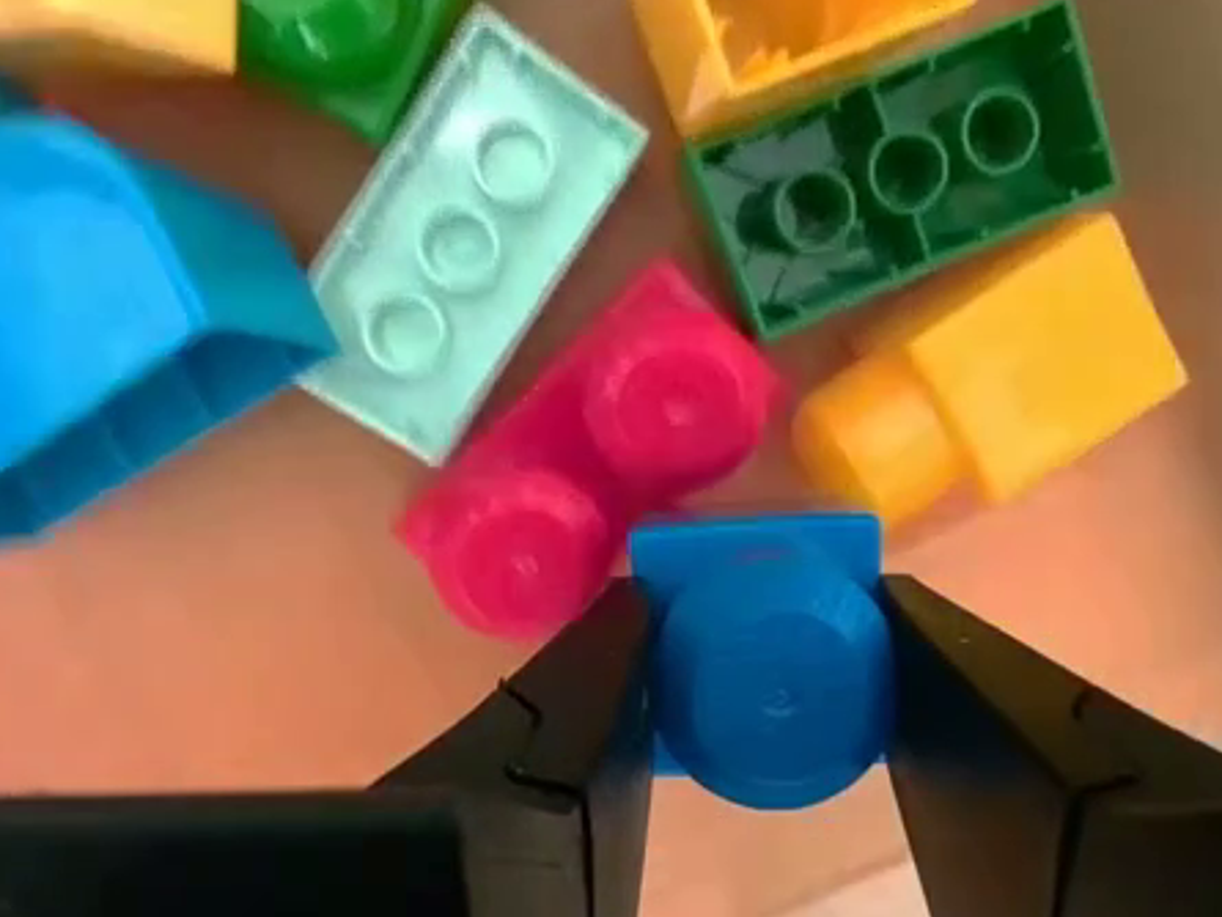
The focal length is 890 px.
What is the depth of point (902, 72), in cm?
13.2
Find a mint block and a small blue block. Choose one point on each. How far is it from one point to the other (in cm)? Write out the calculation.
Mint block: at (465, 223), depth ~ 13.7 cm
Small blue block: at (759, 660), depth ~ 9.0 cm
Difference in the image plane ~ 7.0 cm
Depth difference = 13.7 - 9.0 = 4.7 cm
Total distance = sqrt(difference in the image plane**2 + depth difference**2) = sqrt(7.0**2 + 4.7**2) = 8.4 cm
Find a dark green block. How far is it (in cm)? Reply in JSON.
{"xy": [932, 166], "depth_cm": 13.7}
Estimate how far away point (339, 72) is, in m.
0.12
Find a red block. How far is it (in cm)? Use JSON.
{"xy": [589, 470], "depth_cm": 13.7}
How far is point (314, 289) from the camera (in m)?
0.13
